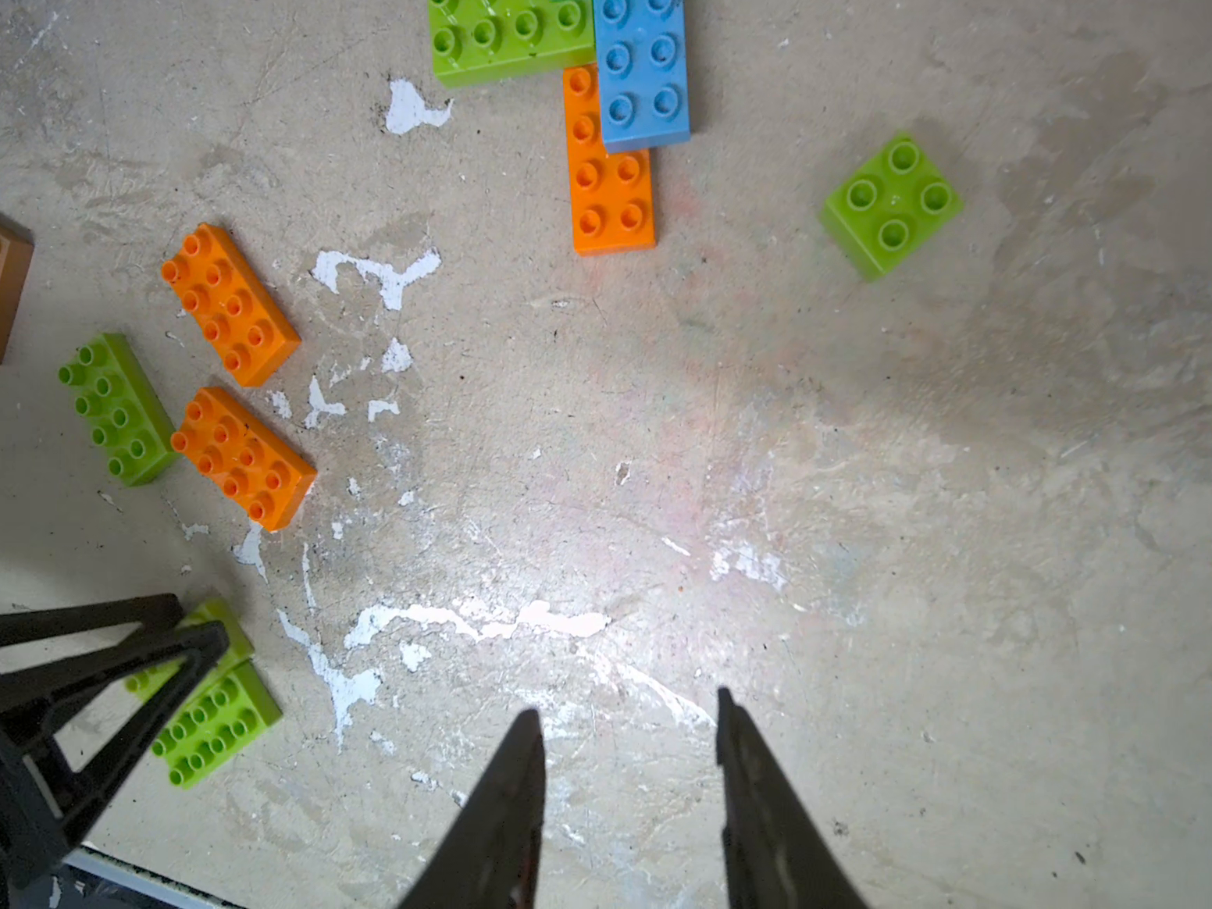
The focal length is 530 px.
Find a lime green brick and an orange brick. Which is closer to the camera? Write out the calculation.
Lime green brick: at (892, 204), depth ≈ 17.5 cm
Orange brick: at (242, 321), depth ≈ 23.5 cm
Comparison: 17.5 < 23.5
Closer: lime green brick
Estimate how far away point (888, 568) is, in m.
0.205
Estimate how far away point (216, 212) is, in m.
0.244
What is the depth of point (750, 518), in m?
0.212
